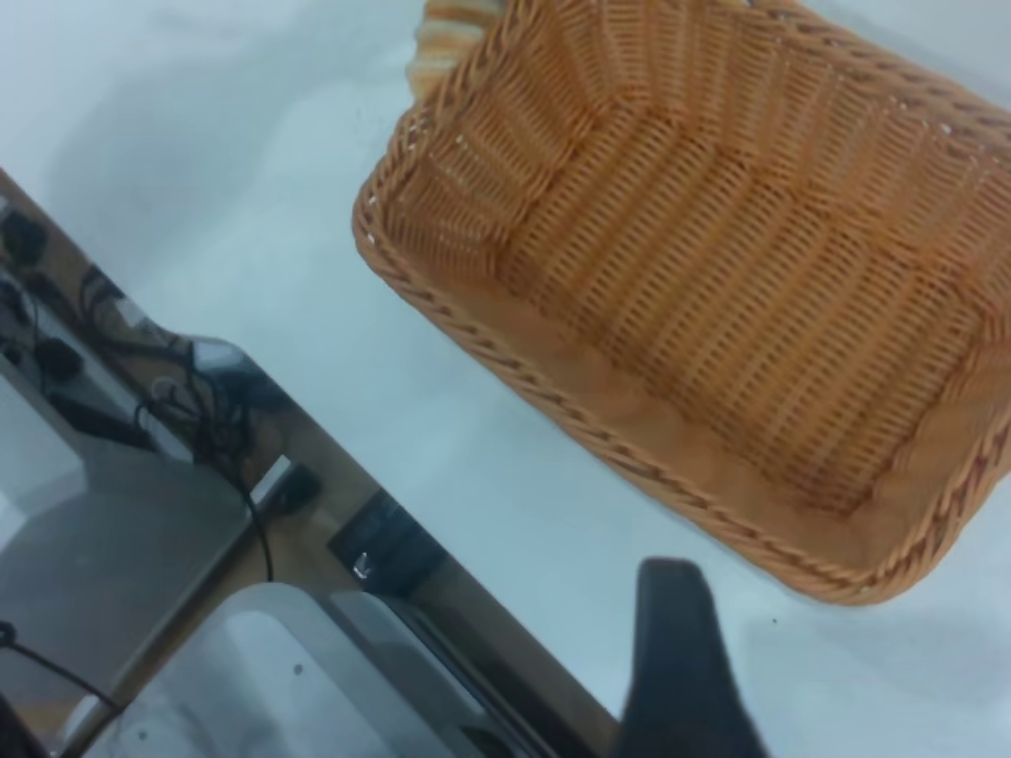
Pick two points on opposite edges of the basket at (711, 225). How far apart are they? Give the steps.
Real size ≈ 20.4 cm
Edge pixels: (598, 455), (867, 44)
Size in the image = sqrt((867 - 598)^2 + (455 - 44)^2) = 491 px
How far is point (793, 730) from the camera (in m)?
0.433
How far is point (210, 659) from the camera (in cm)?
84.7
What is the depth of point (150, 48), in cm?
61.4
